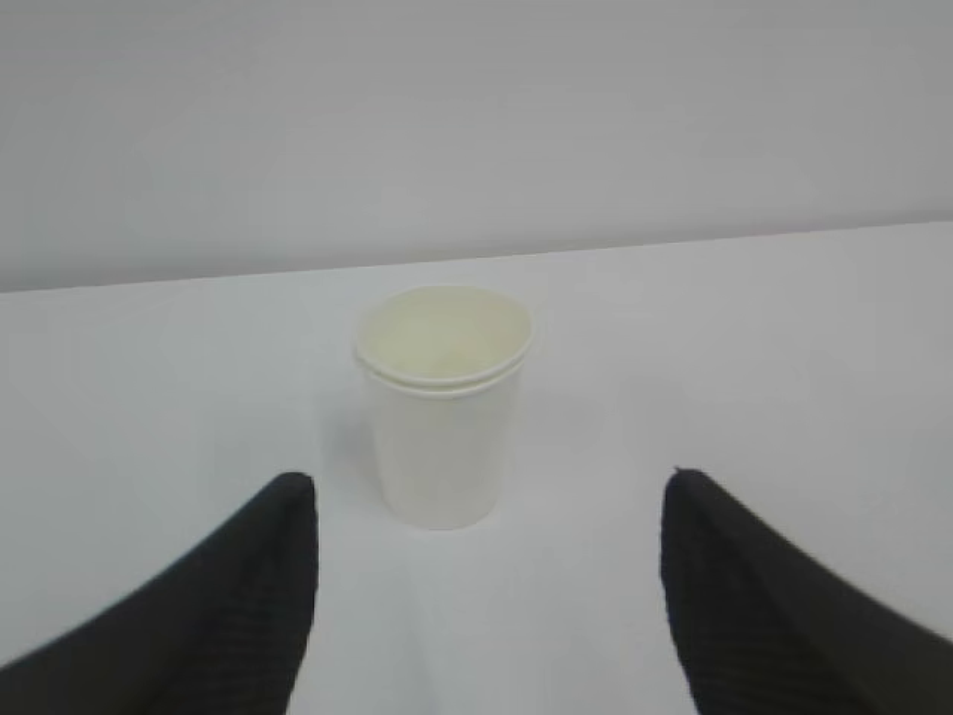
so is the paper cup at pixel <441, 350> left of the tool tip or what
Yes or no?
yes
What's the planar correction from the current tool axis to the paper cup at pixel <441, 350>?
left: 1.9 cm; down: 4.5 cm
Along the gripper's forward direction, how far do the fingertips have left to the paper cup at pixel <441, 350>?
19.5 cm
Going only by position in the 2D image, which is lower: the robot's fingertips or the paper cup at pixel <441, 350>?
the robot's fingertips
